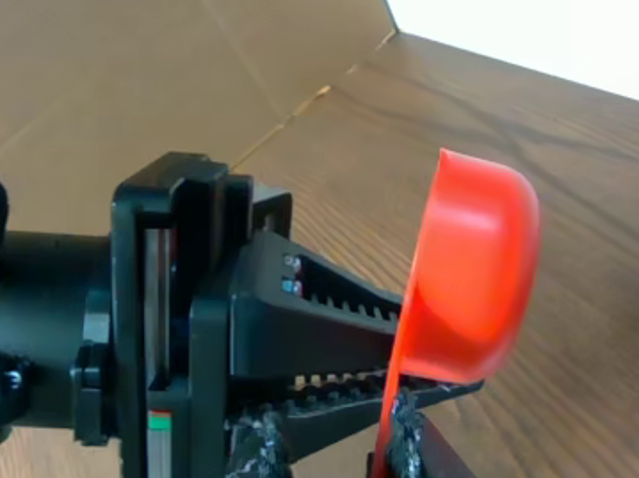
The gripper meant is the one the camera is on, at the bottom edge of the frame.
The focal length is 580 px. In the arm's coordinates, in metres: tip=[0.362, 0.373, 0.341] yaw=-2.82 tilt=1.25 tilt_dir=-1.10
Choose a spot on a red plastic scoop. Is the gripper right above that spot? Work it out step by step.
Red plastic scoop: at (477, 240)
Spot straight below the gripper: below the picture
Offset right in the picture ≈ 0.034 m
Offset up in the picture ≈ 0.059 m
Picture right, in the arm's axes = (cos(yaw), sin(yaw)) = (cos(-2.82), sin(-2.82)) = (-0.949, -0.316)
Picture up, in the arm's axes = (-sin(yaw), cos(yaw)) = (0.316, -0.949)
Move = offset right × picture right + offset up × picture up = 0.034 × (-0.949, -0.316) + 0.059 × (0.316, -0.949) = (-0.014, -0.067) m
New position = tip + move = (0.362, 0.373) + (-0.014, -0.067) = (0.348, 0.306) m
Distance to move = √((-0.014)² + (-0.067)²) = 0.068 m
Lined up (within 0.02 m)? 0.068 ≥ 0.02, so no
